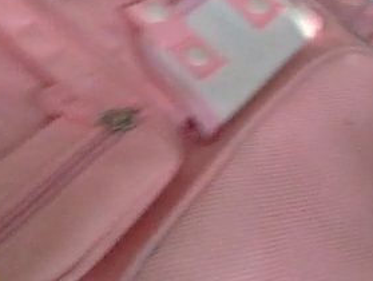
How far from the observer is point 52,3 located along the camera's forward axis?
0.893 ft

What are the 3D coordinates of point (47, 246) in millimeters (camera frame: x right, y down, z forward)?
(-52, 39, 206)

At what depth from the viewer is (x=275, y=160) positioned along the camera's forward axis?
0.807 feet

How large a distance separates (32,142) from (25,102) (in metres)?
0.02

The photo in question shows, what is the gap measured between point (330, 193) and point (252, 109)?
0.06m

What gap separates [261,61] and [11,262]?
0.534ft

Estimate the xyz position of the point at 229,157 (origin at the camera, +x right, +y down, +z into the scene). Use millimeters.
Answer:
(20, 7, 243)

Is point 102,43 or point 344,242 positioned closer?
point 344,242

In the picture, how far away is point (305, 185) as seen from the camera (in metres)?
0.24

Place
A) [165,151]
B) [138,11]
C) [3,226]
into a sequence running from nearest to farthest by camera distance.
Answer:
[3,226] < [165,151] < [138,11]

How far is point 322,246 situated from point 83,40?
15.1 cm

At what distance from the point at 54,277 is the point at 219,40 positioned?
0.15 m

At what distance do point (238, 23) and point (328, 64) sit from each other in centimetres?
5.7

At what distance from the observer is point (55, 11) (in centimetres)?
27.0

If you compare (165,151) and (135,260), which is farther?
(165,151)

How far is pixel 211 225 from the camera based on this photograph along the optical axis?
223 mm

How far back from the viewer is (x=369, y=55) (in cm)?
28.6

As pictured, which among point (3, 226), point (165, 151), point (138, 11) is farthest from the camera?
point (138, 11)

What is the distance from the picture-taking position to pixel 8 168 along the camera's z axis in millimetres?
222

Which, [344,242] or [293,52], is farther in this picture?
[293,52]

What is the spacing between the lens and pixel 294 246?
0.23 meters

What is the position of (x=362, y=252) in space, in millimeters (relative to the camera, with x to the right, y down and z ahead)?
(78, 49, 233)

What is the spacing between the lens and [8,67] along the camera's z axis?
24.8 centimetres
